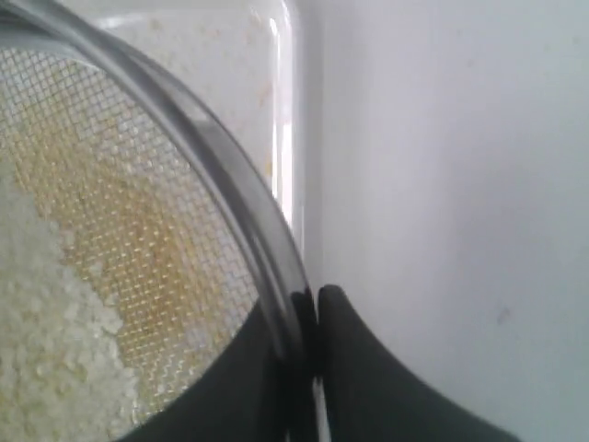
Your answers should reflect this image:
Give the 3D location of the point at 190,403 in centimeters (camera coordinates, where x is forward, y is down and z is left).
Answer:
(6.7, 2.9, 1.5)

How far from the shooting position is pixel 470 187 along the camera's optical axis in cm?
21.0

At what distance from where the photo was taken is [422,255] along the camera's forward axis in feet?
0.70

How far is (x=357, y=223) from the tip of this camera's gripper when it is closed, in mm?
105

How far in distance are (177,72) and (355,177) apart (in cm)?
10.6

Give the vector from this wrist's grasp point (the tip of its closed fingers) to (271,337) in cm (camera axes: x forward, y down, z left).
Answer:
(-3.1, -0.6, 0.4)

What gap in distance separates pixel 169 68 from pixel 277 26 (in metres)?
0.06

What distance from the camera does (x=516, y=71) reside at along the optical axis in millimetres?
207

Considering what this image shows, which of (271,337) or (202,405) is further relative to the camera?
(271,337)

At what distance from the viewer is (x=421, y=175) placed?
8.42 inches

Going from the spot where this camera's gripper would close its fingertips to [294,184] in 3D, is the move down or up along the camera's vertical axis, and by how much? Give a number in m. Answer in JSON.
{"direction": "up", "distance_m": 0.041}

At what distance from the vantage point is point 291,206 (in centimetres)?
21.8

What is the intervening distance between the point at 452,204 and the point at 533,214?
35mm

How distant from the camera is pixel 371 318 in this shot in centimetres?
21.6

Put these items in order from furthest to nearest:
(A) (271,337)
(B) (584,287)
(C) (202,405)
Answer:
(B) (584,287) > (A) (271,337) > (C) (202,405)

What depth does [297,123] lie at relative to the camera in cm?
21.8

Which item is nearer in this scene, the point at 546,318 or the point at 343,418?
the point at 343,418

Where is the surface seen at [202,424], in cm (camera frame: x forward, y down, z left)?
(6.0, 2.9, 1.2)

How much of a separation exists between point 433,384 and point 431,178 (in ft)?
0.31

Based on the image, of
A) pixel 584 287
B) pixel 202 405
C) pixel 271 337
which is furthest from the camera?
pixel 584 287

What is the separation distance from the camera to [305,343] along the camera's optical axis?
0.09m

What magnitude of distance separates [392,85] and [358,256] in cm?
8.3

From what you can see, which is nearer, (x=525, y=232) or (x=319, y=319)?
(x=319, y=319)

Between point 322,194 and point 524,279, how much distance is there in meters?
0.10

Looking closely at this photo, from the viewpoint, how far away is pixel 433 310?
0.21 metres

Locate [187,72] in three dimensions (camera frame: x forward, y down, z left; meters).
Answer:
(0.233, -0.066, 0.054)

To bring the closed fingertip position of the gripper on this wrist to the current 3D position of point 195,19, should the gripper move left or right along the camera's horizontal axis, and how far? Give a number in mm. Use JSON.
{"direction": "left", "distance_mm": 49}
